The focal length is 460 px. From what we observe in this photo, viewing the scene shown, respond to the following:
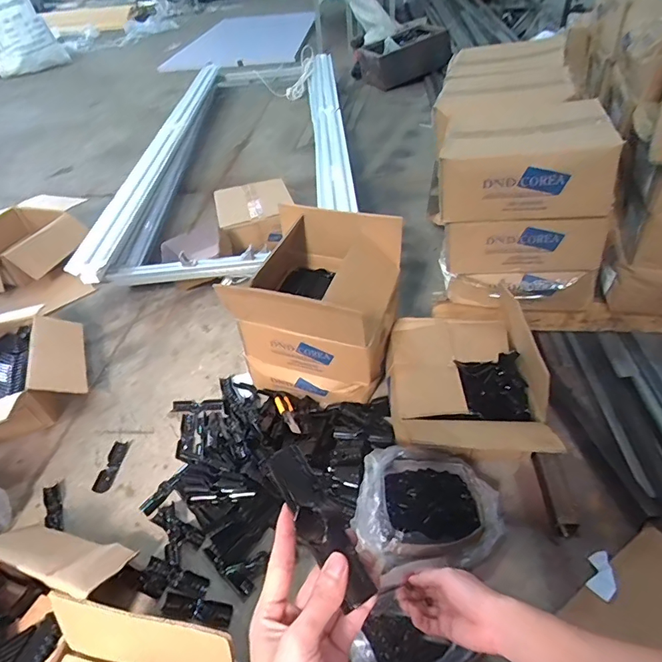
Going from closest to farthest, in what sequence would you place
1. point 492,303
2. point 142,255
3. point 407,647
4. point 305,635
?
point 305,635
point 407,647
point 492,303
point 142,255

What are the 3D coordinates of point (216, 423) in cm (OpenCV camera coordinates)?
(-27.4, 22.1, 109.3)

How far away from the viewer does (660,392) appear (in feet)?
3.272

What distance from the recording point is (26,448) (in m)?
1.122

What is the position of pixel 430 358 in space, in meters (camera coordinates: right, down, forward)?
(0.240, 0.066, 1.108)

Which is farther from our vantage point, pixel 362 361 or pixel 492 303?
pixel 492 303

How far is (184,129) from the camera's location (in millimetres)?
2076

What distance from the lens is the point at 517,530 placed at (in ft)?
2.830

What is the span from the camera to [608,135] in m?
0.808

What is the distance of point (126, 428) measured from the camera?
1.130m

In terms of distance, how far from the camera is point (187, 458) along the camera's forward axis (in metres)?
0.996

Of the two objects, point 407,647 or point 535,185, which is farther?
point 535,185

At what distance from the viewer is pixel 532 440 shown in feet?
2.580

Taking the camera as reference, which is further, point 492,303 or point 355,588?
point 492,303

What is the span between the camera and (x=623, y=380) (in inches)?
40.78

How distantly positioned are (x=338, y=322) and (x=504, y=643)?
534 millimetres

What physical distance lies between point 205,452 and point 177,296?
68.5 cm

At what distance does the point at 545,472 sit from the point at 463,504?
206 millimetres

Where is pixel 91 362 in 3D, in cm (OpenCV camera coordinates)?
(-69.0, 9.1, 131.4)

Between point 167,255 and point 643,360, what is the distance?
135.3 centimetres

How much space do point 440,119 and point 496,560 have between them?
3.193 feet

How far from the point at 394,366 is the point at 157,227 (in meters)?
1.186

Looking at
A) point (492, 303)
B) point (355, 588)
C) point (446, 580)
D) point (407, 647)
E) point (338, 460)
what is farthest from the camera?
point (492, 303)
